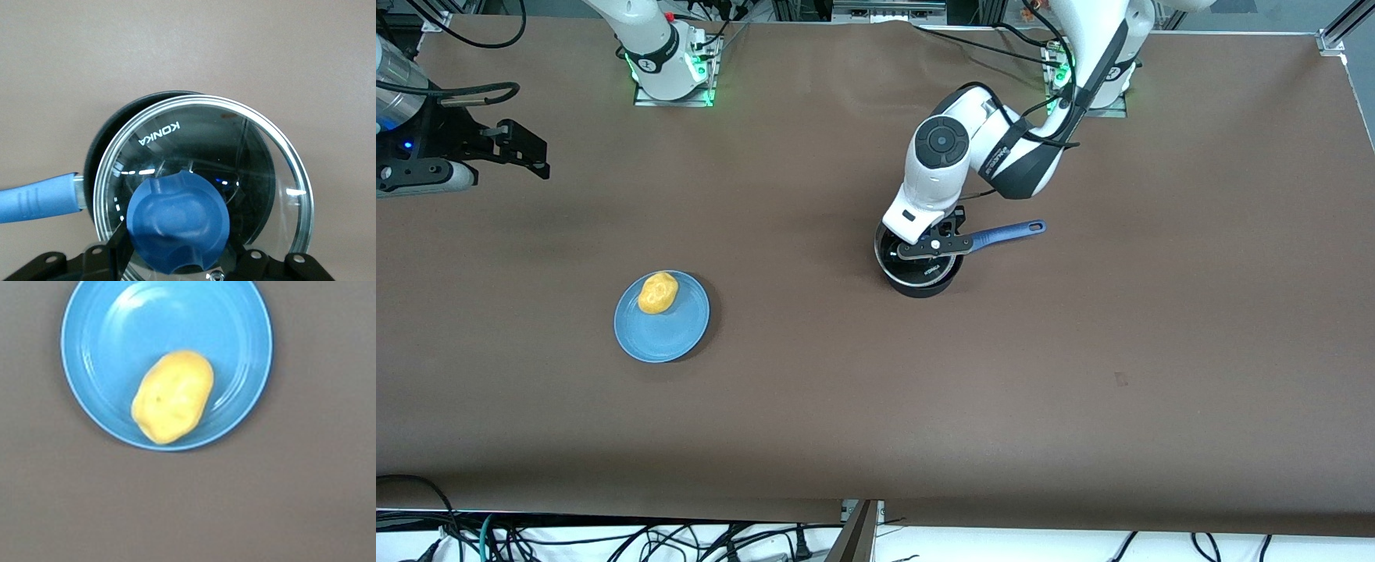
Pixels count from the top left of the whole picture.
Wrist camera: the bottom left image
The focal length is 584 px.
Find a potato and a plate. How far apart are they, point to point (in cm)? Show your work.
Potato: pixel (170, 396), depth ≈ 53.1 cm
Plate: pixel (105, 307), depth ≈ 55.9 cm
Gap in the image plane ≈ 10.9 cm
Depth gap = 55.9 − 53.1 = 2.8 cm
Straight-line distance = √(gap in the image plane² + depth gap²) = √(10.9² + 2.8²) = 11.3 cm
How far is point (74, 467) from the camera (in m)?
0.600
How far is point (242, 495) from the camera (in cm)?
60.5
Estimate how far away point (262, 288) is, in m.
0.565
